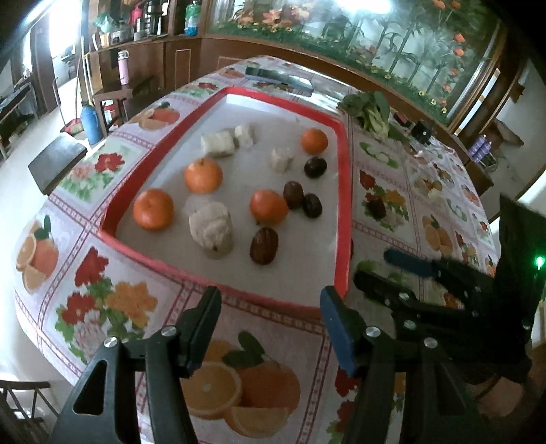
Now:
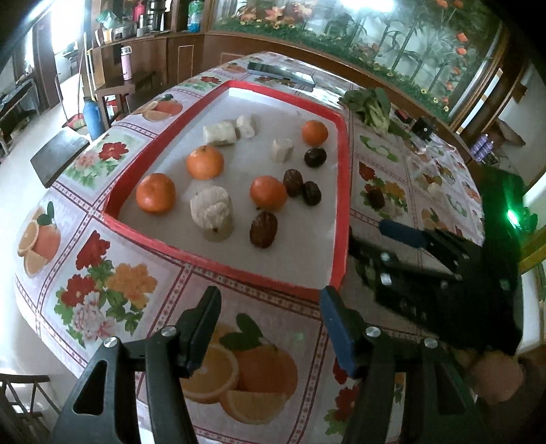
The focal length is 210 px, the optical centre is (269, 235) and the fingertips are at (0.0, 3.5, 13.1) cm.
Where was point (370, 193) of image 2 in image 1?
[371, 202]
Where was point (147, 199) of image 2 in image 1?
[145, 216]
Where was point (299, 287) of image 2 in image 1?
[301, 304]
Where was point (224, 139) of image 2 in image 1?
[222, 150]
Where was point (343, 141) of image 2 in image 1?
[343, 148]
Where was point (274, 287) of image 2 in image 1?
[276, 304]
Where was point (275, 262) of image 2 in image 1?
[277, 278]
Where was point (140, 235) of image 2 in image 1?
[139, 253]
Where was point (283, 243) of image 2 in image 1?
[284, 258]
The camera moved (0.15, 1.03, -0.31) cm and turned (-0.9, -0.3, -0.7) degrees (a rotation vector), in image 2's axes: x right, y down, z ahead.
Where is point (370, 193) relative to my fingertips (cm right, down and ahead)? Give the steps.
Match in image 1: (371, 202)
Lens distortion: too large to triangulate
Estimated depth: about 23.4 cm
Right of the camera: about 12.4 cm
Down from the camera: about -5.2 cm
Offset = (right, down, depth) - fingertips = (12.4, -5.2, 23.4) - (0.0, 3.5, 13.1) = (12.4, -8.7, 10.3) cm
Would closing now pinch that exact spot? no
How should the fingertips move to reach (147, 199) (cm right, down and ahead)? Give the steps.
Match in image 1: (145, 216)
Lens distortion: too large to triangulate
Estimated depth: about 14.3 cm
Right of the camera: about -9.6 cm
Down from the camera: about -2.8 cm
Offset = (right, down, depth) - fingertips = (-9.6, -2.8, 14.3) - (0.0, 3.5, 13.1) = (-9.6, -6.3, 1.2) cm
Would closing now pinch that exact spot? no
